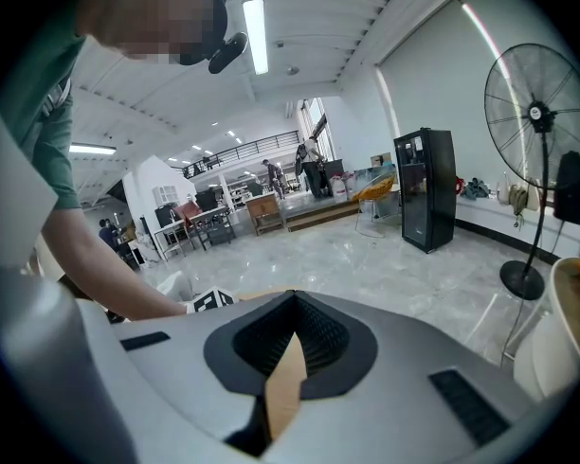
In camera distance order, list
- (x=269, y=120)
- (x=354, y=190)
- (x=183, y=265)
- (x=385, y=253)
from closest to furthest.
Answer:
(x=385, y=253), (x=183, y=265), (x=354, y=190), (x=269, y=120)

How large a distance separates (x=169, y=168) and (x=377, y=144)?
7174mm

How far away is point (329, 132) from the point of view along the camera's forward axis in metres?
4.352

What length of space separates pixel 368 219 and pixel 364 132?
1.849 m

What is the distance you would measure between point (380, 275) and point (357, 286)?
9.02 inches

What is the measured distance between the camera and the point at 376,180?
1.934 meters

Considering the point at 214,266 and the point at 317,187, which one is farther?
the point at 317,187

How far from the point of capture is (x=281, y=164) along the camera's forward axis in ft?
22.808

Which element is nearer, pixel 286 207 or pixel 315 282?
pixel 315 282

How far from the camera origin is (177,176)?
16.905ft

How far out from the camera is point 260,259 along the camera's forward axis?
1972 millimetres

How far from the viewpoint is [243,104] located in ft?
7.719

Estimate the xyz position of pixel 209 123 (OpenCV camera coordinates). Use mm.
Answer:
(-1852, -2424, 2482)

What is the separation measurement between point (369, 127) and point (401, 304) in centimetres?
295.8

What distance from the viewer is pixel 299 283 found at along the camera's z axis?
4.232ft

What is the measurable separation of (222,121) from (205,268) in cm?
329.9

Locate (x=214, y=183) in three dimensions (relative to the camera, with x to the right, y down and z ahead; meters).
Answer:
(-3.903, -2.459, 6.633)

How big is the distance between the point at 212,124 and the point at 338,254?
368.6 centimetres

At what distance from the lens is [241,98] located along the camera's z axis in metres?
2.233

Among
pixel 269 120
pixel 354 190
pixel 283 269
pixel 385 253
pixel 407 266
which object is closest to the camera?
pixel 407 266

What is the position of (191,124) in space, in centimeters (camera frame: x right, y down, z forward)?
(-231.4, -244.0, 241.0)

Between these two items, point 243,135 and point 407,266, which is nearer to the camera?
point 407,266

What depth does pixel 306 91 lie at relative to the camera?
2.305 metres
